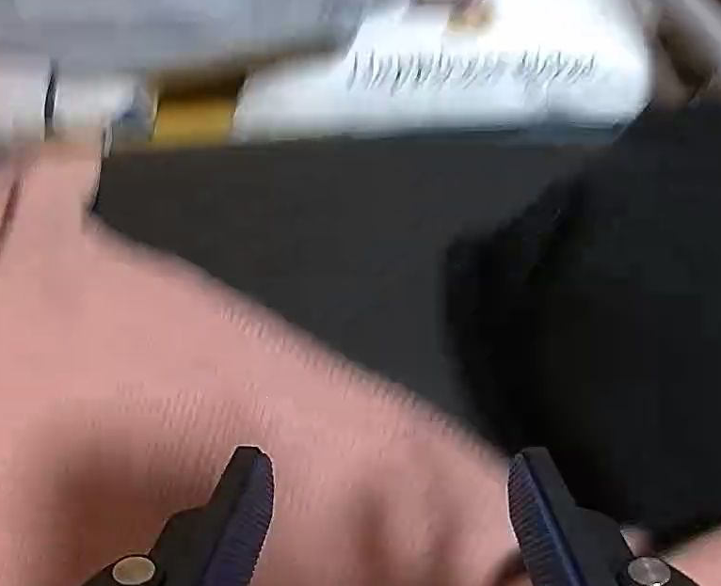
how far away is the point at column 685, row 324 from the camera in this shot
About 20.2 centimeters.
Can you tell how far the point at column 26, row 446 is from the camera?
About 23.2 centimeters.
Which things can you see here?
I can see pink ribbed fabric, a black item, a dark surface, a white item with lettering, something yellowish and two dark gripper fingers.
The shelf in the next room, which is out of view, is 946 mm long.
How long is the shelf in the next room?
The shelf in the next room is 946 mm long.
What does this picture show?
It is a blurry close-up from a gripper's camera, with pink ribbed fabric and a black item on a dark surface, and a white item with lettering behind them.
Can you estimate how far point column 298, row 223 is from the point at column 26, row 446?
About 19.5 centimeters.
